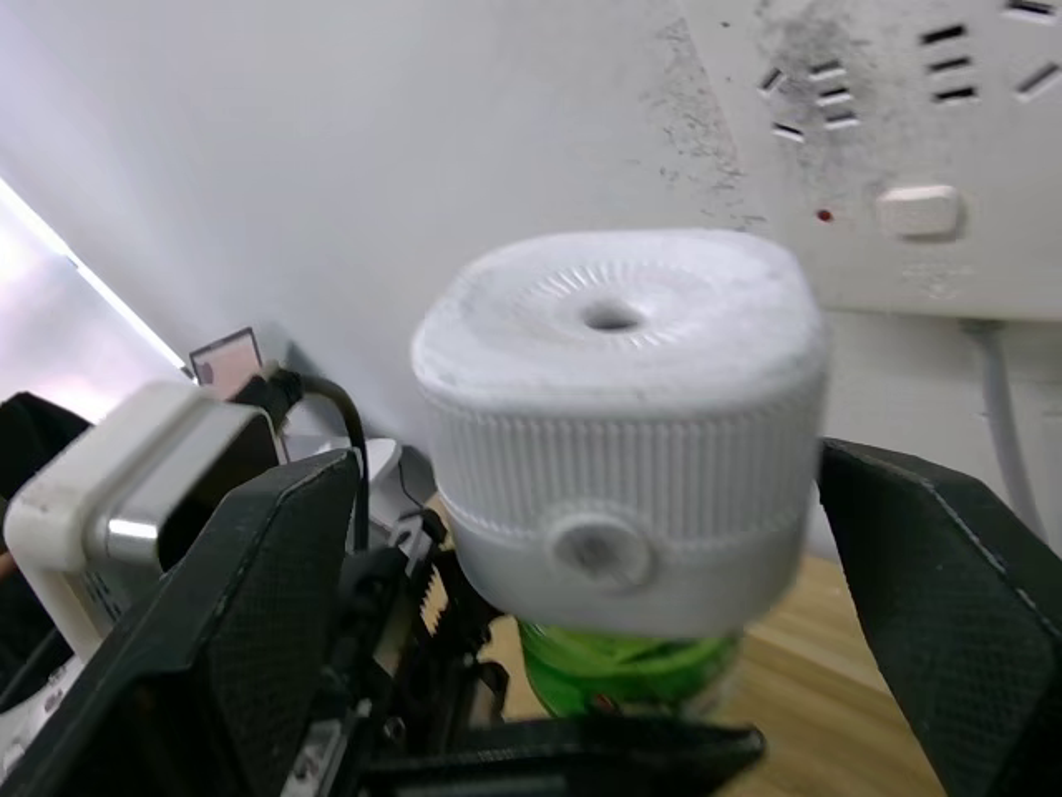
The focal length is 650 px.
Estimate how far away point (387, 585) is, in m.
0.147
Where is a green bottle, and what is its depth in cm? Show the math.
Position in the image: (581, 673)
Endpoints: (526, 668), (728, 680)
Span in the image = sqrt((728 - 526)**2 + (680 - 668)**2) = 202 px
True span ~ 3.7 cm
Depth = focal length * true span / span in the image = 650 * 3.7 / 202 = 11.9 cm
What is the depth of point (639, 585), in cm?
8.4
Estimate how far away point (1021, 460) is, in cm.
21.7
